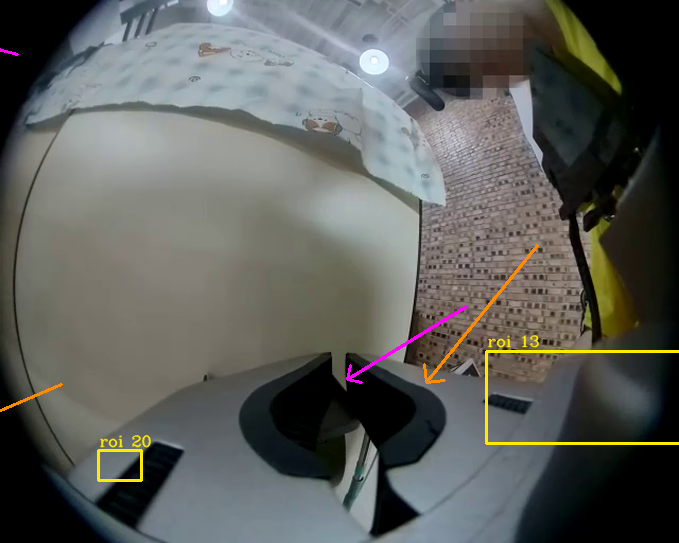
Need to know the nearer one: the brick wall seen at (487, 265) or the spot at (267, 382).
the spot at (267, 382)

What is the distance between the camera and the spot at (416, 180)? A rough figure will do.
34 cm

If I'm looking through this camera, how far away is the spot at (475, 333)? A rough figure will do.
125 cm

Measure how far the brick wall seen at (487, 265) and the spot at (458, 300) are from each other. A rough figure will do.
46 cm

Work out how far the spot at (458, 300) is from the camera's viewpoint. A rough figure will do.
145 cm

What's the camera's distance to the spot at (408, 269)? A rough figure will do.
35 cm

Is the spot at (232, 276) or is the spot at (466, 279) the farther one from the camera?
the spot at (466, 279)

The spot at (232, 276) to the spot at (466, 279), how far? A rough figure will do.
188 cm

